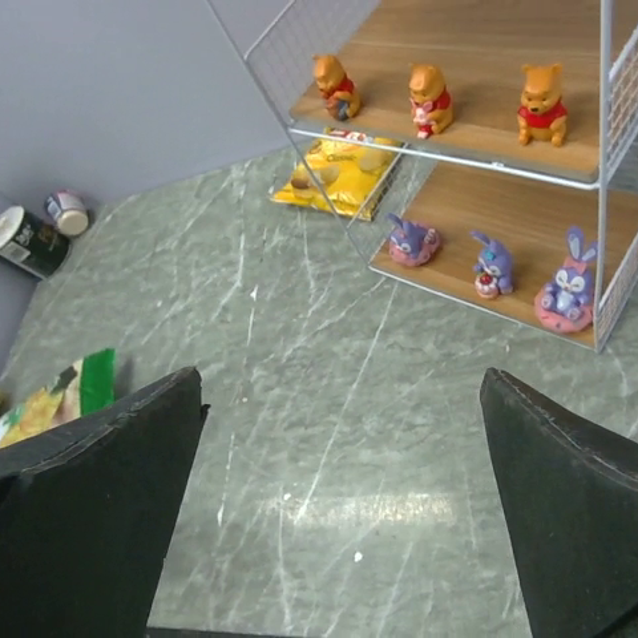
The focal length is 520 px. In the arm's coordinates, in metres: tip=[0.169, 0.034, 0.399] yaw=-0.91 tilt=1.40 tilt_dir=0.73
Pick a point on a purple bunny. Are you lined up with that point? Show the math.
Purple bunny: at (566, 295)
Where the gripper would land if it went straight down: (524, 537)
Error right in the image ~ 0.076 m
Error up in the image ~ 0.217 m
Image right, in the arm's axes = (cos(yaw), sin(yaw)) = (cos(-0.91), sin(-0.91)) = (0.614, -0.790)
Image up, in the arm's axes = (-sin(yaw), cos(yaw)) = (0.790, 0.614)
Move = error right * image right + error up * image up = 0.076 * (0.614, -0.790) + 0.217 * (0.790, 0.614) = (0.218, 0.073) m
New position = tip + move = (0.169, 0.034) + (0.218, 0.073) = (0.387, 0.107) m
Length of the move = sqrt(0.218**2 + 0.073**2) = 0.230 m
Lined up (within 0.02 m)? 0.230 >= 0.02, so no
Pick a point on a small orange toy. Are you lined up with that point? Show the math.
Small orange toy: at (542, 113)
Where the gripper would land if it went straight down: (524, 537)
Error right in the image ~ 0.078 m
Error up in the image ~ 0.222 m
Image right, in the arm's axes = (cos(yaw), sin(yaw)) = (cos(-0.91), sin(-0.91)) = (0.614, -0.790)
Image up, in the arm's axes = (-sin(yaw), cos(yaw)) = (0.790, 0.614)
Move = error right * image right + error up * image up = 0.078 * (0.614, -0.790) + 0.222 * (0.790, 0.614) = (0.223, 0.075) m
New position = tip + move = (0.169, 0.034) + (0.223, 0.075) = (0.392, 0.109) m
Length of the move = sqrt(0.223**2 + 0.075**2) = 0.235 m
Lined up (within 0.02 m)? 0.235 >= 0.02, so no
